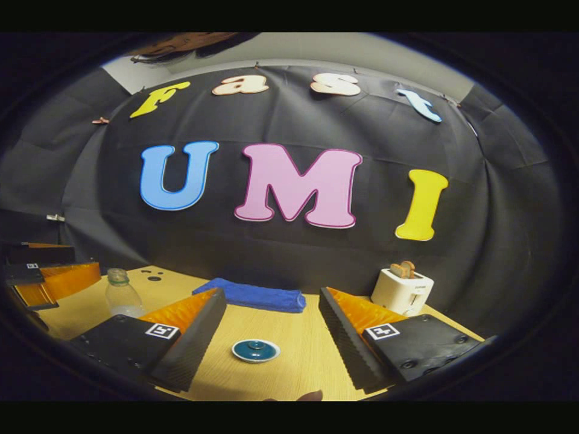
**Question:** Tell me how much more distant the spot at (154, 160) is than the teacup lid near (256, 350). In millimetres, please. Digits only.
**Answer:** 283

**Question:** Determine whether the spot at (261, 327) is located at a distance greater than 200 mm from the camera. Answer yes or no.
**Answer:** Yes

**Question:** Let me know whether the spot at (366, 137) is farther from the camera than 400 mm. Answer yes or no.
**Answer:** Yes

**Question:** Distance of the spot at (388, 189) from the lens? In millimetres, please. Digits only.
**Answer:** 543

